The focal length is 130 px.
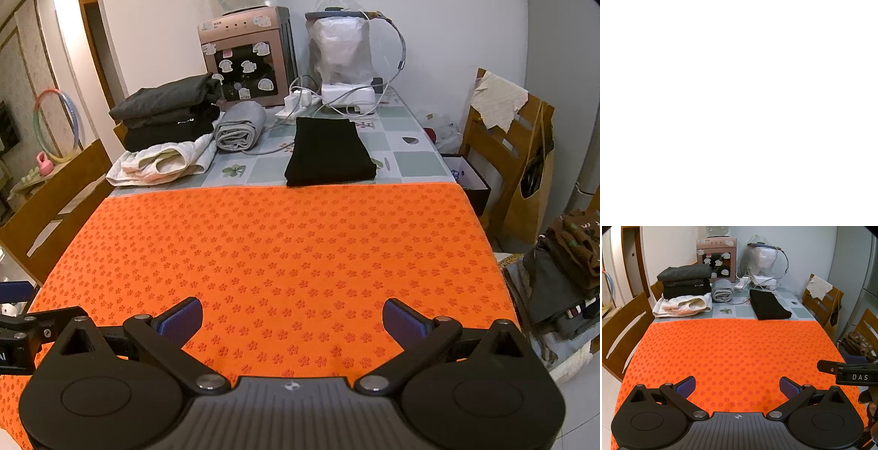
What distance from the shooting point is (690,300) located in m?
0.49

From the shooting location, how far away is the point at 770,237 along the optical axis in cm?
74.0

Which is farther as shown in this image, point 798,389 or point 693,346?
point 693,346

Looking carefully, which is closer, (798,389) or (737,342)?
(798,389)

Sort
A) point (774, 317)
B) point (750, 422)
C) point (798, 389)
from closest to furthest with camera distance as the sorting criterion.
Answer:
point (750, 422) → point (798, 389) → point (774, 317)

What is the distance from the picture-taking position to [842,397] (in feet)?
0.21

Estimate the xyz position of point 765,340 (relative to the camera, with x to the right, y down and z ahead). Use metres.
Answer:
(0.093, -0.018, 0.436)

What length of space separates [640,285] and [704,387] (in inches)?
108.68

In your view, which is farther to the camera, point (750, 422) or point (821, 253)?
point (821, 253)

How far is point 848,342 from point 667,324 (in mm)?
1106

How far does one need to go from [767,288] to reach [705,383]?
72.7 cm

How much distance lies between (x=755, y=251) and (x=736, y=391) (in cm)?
80.6

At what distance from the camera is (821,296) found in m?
1.00

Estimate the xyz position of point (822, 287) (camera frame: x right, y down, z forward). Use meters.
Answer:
(0.818, -0.570, 0.963)

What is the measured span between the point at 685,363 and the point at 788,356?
1.038 feet

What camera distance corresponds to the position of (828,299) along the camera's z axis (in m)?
0.92

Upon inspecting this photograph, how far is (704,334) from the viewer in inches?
17.56

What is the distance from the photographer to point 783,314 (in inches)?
20.67

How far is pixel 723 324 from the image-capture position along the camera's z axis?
1.609 feet

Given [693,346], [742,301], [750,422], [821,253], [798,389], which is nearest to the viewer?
[750,422]

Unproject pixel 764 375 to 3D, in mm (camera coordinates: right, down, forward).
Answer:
(72, 80, 340)

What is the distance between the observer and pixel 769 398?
292 millimetres

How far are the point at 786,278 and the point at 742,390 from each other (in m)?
1.09
